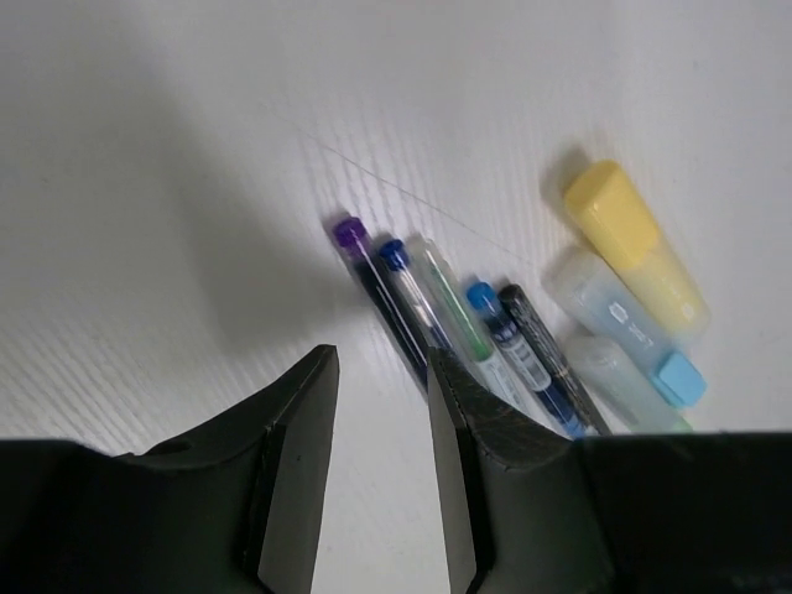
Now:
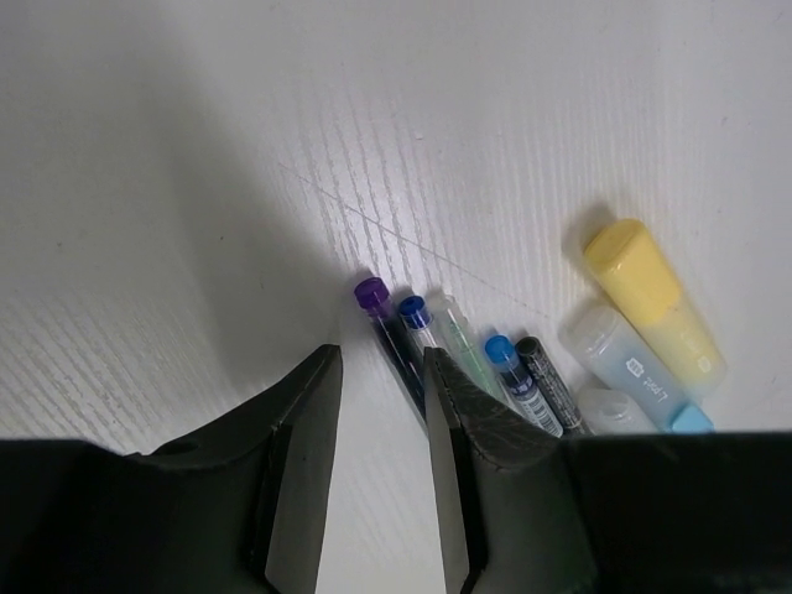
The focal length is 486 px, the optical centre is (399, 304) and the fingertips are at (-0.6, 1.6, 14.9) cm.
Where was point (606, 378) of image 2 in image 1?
[591, 324]
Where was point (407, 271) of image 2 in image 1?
[388, 214]
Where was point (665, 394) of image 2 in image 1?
[650, 341]
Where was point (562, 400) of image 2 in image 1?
[547, 347]
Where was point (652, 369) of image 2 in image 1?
[636, 314]
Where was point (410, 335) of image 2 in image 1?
[392, 279]
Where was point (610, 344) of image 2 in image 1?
[592, 288]
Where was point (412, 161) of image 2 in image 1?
[389, 104]
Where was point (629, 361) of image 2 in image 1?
[612, 306]
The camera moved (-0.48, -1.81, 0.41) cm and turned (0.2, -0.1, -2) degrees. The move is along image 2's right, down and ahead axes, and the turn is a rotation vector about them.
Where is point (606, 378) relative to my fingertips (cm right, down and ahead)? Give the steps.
Match in image 1: (591, 324)
Lens distortion: small
Without the rotation = (591, 324) rotated by (-0.2, 0.1, 2) degrees = (591, 332)
Shift in y = 332 - 378 = -46 px
Pixels from centre = 332 - 304 = 28 px
Depth = (focal length * move down - pixels from centre * move ahead) / shift = (486 * (-1.81) - 28 * 0.41) / (-46) = (-879.66 - 11.48) / (-46) = -891.14 / (-46) = 19.4 cm
Right of the camera = (x - centre x) * depth / focal length = (606 - 399) * 19.4 / 486 = 8.3 cm
Down from the camera = (y - centre y) * depth / focal length = (378 - 304) * 19.4 / 486 = 3.0 cm
From the fingertips = (right, down, depth) - fingertips = (8.3, 3.0, 19.4) - (-0.6, 1.6, 14.9) = (8.9, 1.4, 4.5) cm
Would closing now pinch that exact spot? no
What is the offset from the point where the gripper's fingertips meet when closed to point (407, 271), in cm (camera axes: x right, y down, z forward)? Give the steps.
Match in image 1: (388, 214)
Lens distortion: small
Without the rotation = (388, 214) rotated by (-0.2, 0.1, 2) degrees = (392, 215)
Shift in y = 215 - 271 = -56 px
Pixels from centre = 215 - 304 = -89 px
Depth = (focal length * move down - pixels from centre * move ahead) / shift = (486 * (-1.81) - (-89) * 0.41) / (-56) = (-879.66 - (-36.49)) / (-56) = -843.17 / (-56) = 15.1 cm
Right of the camera = (x - centre x) * depth / focal length = (407 - 399) * 15.1 / 486 = 0.2 cm
Down from the camera = (y - centre y) * depth / focal length = (271 - 304) * 15.1 / 486 = -1.0 cm
From the fingertips = (right, down, depth) - fingertips = (0.2, -1.0, 15.1) - (-0.6, 1.6, 14.9) = (0.8, -2.6, 0.2) cm
Would closing now pinch that exact spot? no
